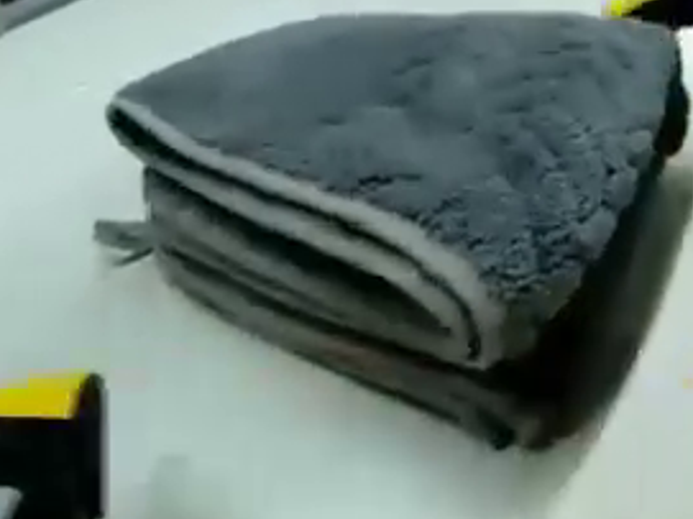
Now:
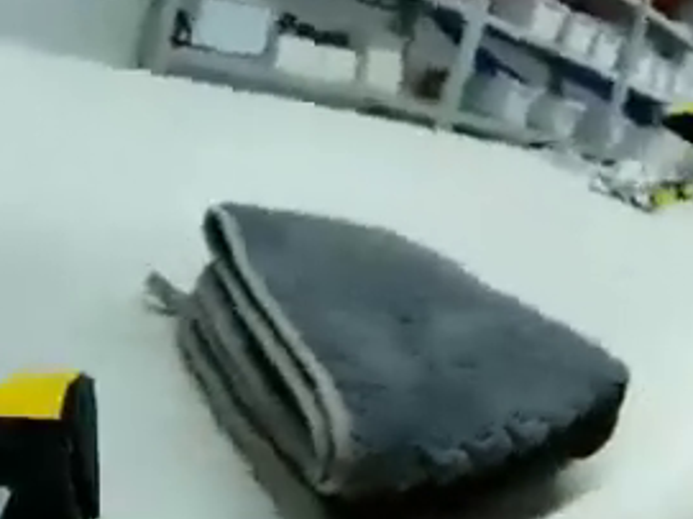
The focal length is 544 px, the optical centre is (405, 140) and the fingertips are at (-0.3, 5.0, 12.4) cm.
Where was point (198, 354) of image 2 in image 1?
[197, 280]
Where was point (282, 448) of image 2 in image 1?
[378, 337]
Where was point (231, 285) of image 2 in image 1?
[180, 174]
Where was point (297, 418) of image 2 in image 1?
[375, 288]
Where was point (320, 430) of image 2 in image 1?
[425, 288]
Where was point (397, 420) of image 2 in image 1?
[512, 221]
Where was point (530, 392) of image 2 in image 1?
[615, 99]
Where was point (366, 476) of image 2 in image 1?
[527, 317]
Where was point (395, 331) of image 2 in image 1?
[402, 116]
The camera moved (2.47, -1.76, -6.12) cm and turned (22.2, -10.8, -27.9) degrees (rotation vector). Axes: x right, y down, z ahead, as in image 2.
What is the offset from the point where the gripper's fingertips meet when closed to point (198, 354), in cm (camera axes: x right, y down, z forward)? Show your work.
Same point in image 1: (197, 280)
Lens distortion: too large to triangulate
Depth ~ 22.4 cm
Right of the camera ~ -9.6 cm
Down from the camera ~ 9.9 cm
Offset = (right, down, depth) - fingertips = (-9.6, 9.9, 22.4) - (-0.3, 5.0, 12.4) = (-9.3, 4.9, 10.0) cm
Between the fingers? no
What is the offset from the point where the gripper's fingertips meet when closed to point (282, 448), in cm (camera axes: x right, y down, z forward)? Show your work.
Same point in image 1: (378, 337)
Lens distortion: too large to triangulate
Depth ~ 16.3 cm
Right of the camera ~ -4.3 cm
Down from the camera ~ 10.7 cm
Offset = (right, down, depth) - fingertips = (-4.3, 10.7, 16.3) - (-0.3, 5.0, 12.4) = (-4.0, 5.7, 3.9) cm
Between the fingers? no
